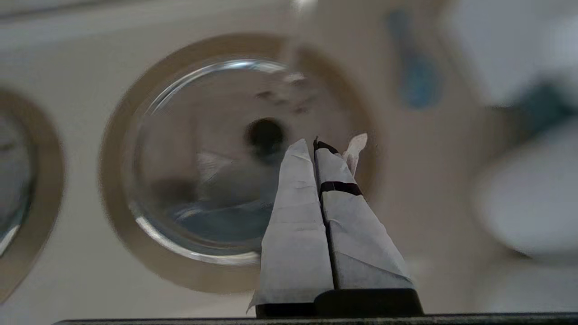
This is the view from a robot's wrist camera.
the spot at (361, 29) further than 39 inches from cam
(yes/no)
No
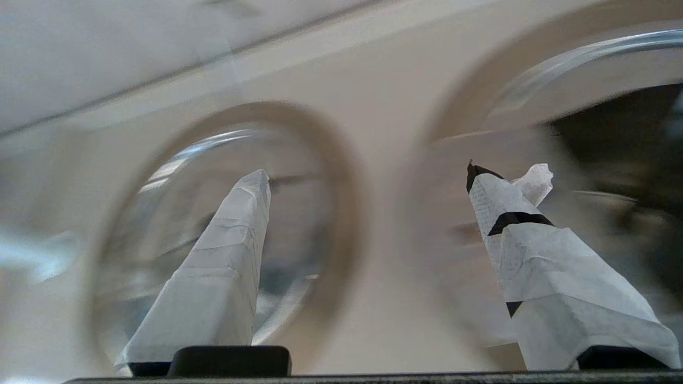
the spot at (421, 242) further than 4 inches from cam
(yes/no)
Yes
